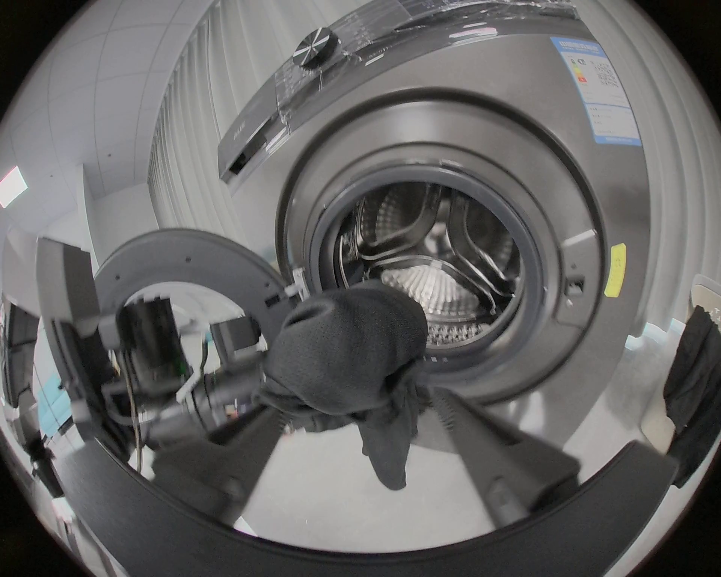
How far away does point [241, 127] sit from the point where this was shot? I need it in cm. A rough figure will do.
23 cm.
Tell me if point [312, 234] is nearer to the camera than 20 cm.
Nope.
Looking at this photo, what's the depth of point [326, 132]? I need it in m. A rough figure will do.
0.19 m.
